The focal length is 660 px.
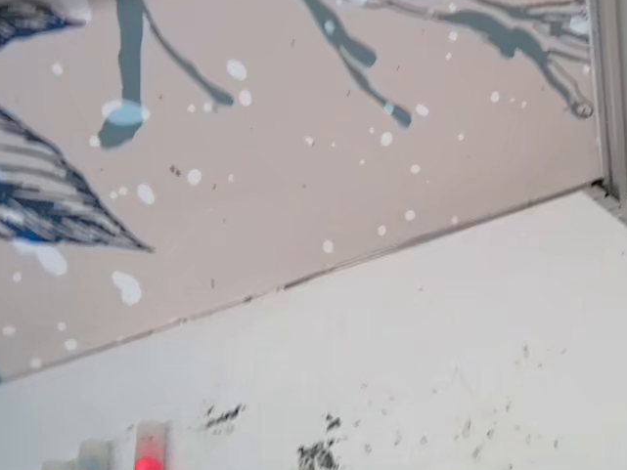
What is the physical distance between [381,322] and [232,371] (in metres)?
0.108

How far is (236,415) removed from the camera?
1.498 ft

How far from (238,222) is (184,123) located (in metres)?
0.083

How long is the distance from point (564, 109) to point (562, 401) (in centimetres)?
32.9

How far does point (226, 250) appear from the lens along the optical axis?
2.053 feet

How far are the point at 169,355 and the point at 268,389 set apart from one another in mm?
109

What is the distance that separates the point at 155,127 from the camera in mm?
594

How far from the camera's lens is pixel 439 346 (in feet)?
1.466

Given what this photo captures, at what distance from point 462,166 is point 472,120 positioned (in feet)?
0.133

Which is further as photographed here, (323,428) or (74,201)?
(74,201)

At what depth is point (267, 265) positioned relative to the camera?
63.2cm

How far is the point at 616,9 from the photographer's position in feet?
1.788

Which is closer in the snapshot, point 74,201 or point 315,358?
point 315,358

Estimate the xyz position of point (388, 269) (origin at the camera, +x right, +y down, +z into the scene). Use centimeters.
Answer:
(6.4, 2.7, 56.3)

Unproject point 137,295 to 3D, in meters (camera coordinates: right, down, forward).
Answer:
(-0.136, 0.051, 0.630)

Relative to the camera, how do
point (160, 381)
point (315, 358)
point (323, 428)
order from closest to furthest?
1. point (323, 428)
2. point (315, 358)
3. point (160, 381)

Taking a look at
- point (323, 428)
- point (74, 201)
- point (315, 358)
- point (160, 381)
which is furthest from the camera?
point (74, 201)

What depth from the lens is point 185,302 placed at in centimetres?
63.4

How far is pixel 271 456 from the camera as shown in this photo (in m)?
0.409

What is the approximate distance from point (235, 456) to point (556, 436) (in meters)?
0.194

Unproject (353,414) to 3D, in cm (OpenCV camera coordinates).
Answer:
(2.5, 10.5, 41.8)

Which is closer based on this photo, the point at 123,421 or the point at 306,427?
the point at 306,427

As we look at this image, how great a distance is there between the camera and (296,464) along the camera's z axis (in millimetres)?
396
